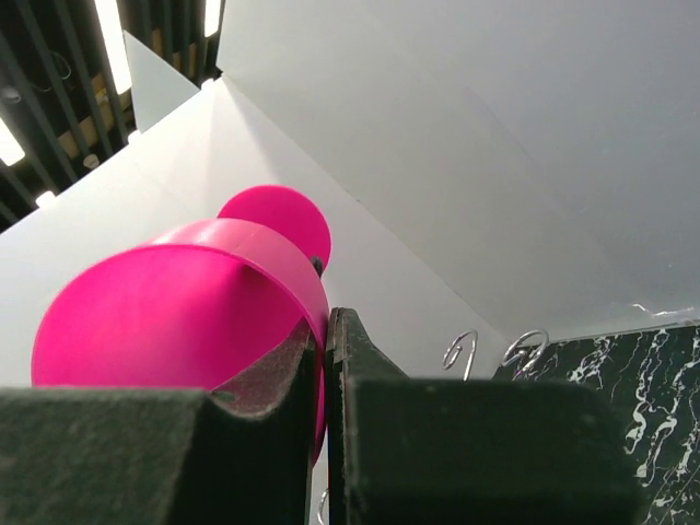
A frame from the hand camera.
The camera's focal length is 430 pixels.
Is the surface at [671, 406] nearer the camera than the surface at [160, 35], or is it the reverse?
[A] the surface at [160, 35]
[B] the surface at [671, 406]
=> B
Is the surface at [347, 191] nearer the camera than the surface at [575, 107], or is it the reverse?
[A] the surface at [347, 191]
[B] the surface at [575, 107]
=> B
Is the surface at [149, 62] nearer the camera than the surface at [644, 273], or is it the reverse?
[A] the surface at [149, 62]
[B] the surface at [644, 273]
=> B
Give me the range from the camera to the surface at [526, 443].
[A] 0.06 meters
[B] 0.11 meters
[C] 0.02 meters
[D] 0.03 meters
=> D
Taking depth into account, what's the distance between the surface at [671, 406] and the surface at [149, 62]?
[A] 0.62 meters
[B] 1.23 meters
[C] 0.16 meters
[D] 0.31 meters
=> B
